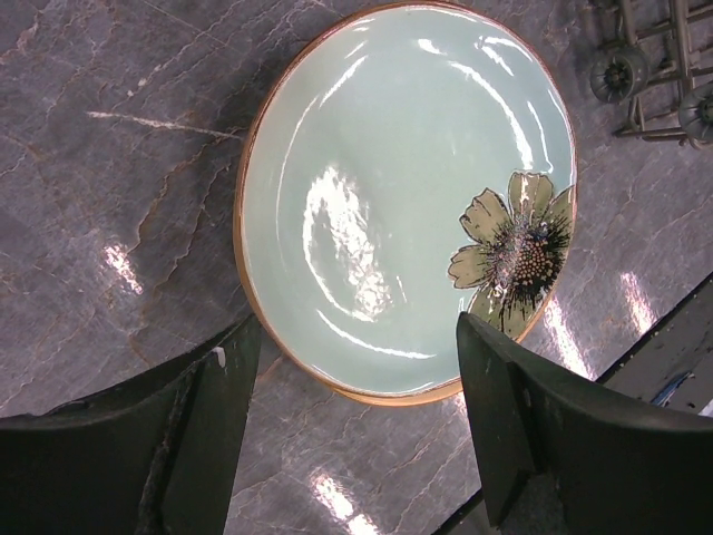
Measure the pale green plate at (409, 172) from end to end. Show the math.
Actual size ≈ 19.5 cm
Endpoints: (306, 367), (508, 31)
Apparent size = √((508 − 306)² + (367 − 31)²) = 392 px
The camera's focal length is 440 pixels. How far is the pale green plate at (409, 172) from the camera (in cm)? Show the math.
Distance = focal length × actual size ÷ apparent size = 440 × 19.5 ÷ 392 = 21.9 cm
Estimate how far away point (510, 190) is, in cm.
25.6
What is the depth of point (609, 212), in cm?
32.3
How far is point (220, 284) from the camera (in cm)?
22.5
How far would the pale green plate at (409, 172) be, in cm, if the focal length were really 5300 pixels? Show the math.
Distance = focal length × actual size ÷ apparent size = 5300 × 19.5 ÷ 392 = 263.6 cm
